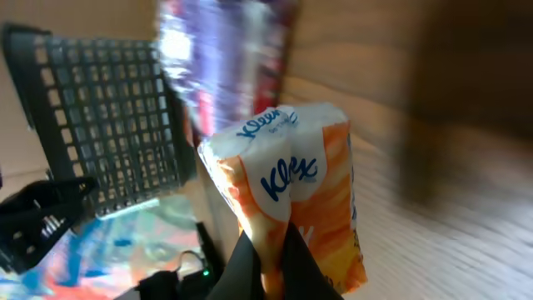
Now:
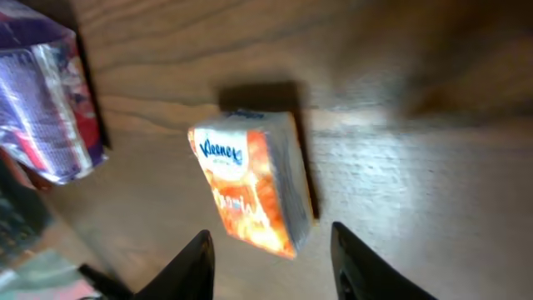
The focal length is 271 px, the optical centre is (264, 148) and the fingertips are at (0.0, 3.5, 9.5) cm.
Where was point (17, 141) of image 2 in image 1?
[198, 101]
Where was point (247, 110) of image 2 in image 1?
out of view
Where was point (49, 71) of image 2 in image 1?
[254, 34]
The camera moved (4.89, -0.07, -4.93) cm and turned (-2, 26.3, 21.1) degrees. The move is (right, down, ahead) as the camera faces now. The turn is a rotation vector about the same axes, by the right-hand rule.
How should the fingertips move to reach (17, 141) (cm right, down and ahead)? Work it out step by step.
In image 1: (198, 101)
Lens distortion: small
With the camera's turn undone = (198, 101) rotated by (2, -26.3, -21.1) degrees = (18, 139)
Disparity in y = 139 − 141 = -2 px, too small to triangulate
Depth ≈ 19.7 cm
Right of the camera ≈ -18.2 cm
Down from the camera ≈ -0.6 cm
From the fingertips = (right, down, depth) − fingertips = (-18.2, -0.6, 19.7) − (0.0, 3.5, 9.5) = (-18.2, -4.1, 10.2) cm
Between the fingers? no
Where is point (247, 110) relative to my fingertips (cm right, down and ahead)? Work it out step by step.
In image 1: out of view, so can't triangulate
Depth ≈ 14.3 cm
Right of the camera = (x − centre x) × depth ÷ focal length = (247 − 264) × 14.3 ÷ 271 = -0.9 cm
Down from the camera = (y − centre y) × depth ÷ focal length = (110 − 148) × 14.3 ÷ 271 = -2.0 cm
From the fingertips = (right, down, depth) − fingertips = (-0.9, -2.0, 14.3) − (0.0, 3.5, 9.5) = (-0.9, -5.5, 4.8) cm
Between the fingers? no
